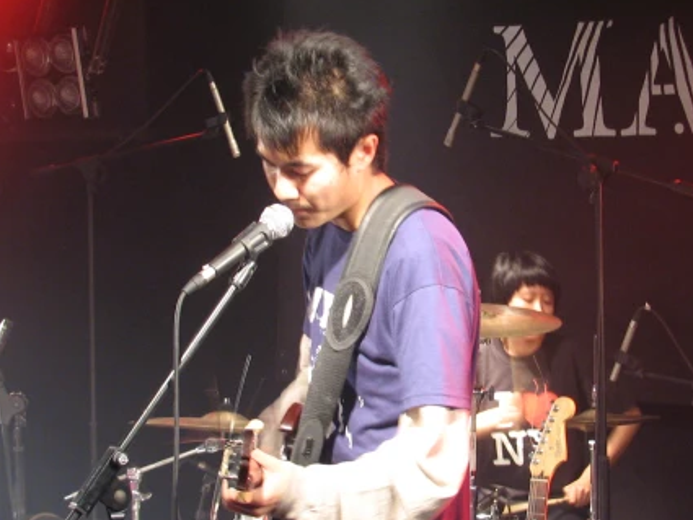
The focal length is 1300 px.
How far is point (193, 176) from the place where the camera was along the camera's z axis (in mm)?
6166

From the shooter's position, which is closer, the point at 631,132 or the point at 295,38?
the point at 295,38

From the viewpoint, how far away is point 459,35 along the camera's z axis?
6103 mm

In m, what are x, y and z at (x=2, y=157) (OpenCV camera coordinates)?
(-1.74, -0.52, 6.57)

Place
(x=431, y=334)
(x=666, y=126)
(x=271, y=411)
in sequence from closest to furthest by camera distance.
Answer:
(x=431, y=334) → (x=271, y=411) → (x=666, y=126)

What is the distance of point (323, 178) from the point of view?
7.66 ft

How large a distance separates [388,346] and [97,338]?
430 centimetres

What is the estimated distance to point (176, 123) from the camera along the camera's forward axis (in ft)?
19.8

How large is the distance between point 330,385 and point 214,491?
3.34 metres

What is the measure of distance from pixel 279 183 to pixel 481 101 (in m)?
3.84

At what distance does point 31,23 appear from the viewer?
20.4 ft

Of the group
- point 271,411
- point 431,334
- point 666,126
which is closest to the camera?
point 431,334

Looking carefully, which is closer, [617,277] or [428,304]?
[428,304]

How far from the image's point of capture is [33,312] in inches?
257

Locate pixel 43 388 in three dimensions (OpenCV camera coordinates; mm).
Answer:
(-1529, 649, 6526)

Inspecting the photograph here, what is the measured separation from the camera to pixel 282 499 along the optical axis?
2.02 metres

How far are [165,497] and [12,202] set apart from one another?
1.68 m

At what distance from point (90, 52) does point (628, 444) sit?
301cm

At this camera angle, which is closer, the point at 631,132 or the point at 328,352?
the point at 328,352

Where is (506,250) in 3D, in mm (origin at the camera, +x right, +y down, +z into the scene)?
(736, -45, 5974)

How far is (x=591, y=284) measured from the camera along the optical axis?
5.86 metres

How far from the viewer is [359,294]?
2.26 meters

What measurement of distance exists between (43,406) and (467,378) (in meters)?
4.72
